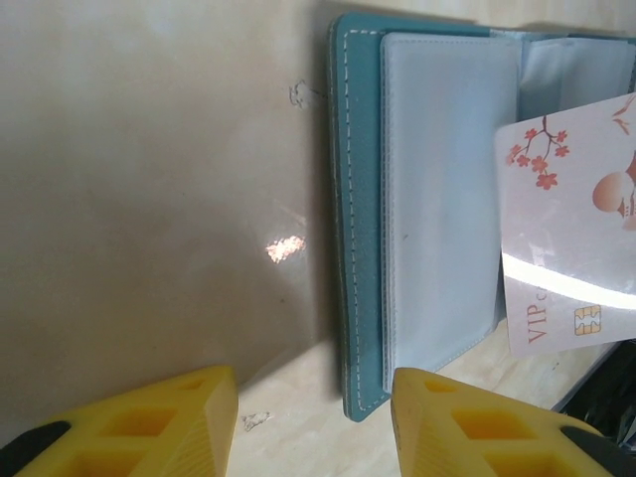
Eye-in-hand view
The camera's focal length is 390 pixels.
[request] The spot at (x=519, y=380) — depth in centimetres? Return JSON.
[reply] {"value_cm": 18.8}
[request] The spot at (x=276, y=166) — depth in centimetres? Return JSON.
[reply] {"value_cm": 8.7}
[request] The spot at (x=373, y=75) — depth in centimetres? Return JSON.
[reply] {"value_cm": 8.4}
